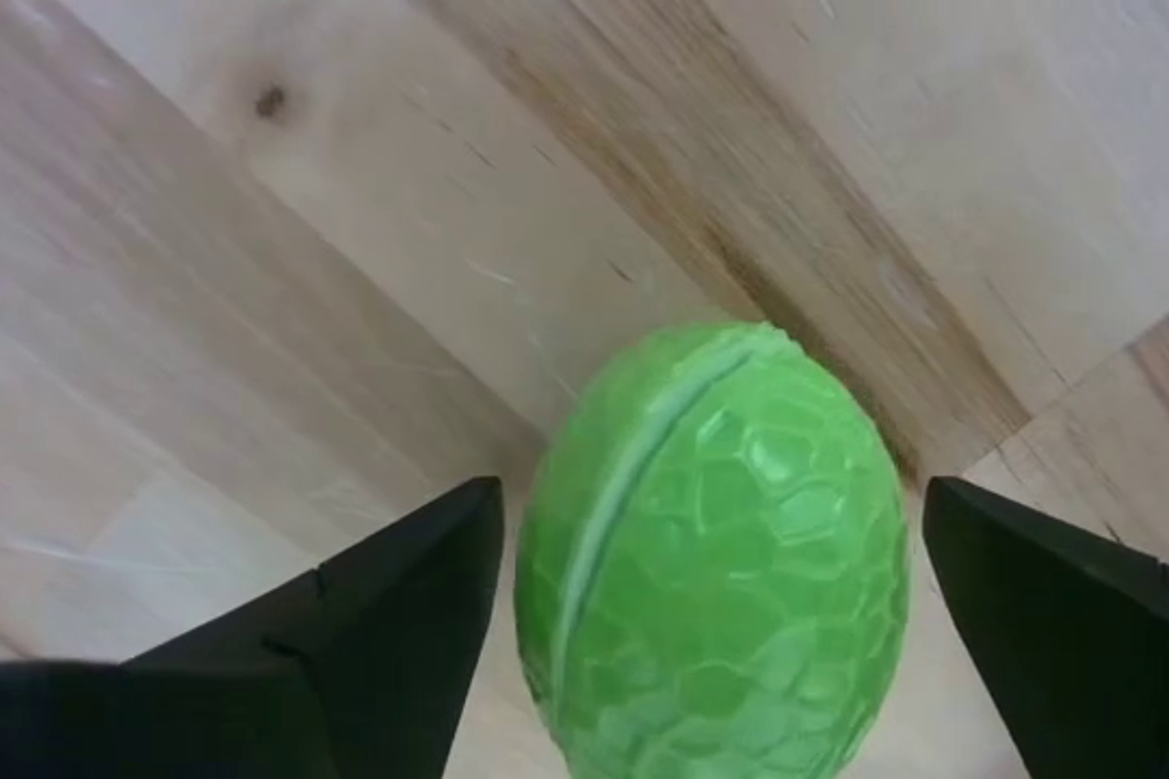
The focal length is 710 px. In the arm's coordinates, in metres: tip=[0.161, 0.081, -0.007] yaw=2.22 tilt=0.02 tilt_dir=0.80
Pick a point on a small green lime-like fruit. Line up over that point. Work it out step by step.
Small green lime-like fruit: at (711, 555)
Where the gripper would land: (737, 507)
Offset right in the picture ~ -0.006 m
Offset up in the picture ~ 0.009 m (measured in the arm's xy plane; from this camera angle, the point appears below the landing spot)
Picture right, in the arm's axes = (cos(yaw), sin(yaw)) = (cos(2.22), sin(2.22)) = (-0.605, 0.797)
Picture up, in the arm's axes = (-sin(yaw), cos(yaw)) = (-0.797, -0.605)
Move = offset right * picture right + offset up * picture up = -0.006 * (-0.605, 0.797) + 0.009 * (-0.797, -0.605) = (-0.004, -0.010) m
Target = tip + move = (0.161, 0.081) + (-0.004, -0.010) = (0.157, 0.071) m
Distance to move = sqrt((-0.004)**2 + (-0.010)**2) = 0.011 m
Lined up to begin with (within 0.02 m)? 0.011 < 0.02, so yes
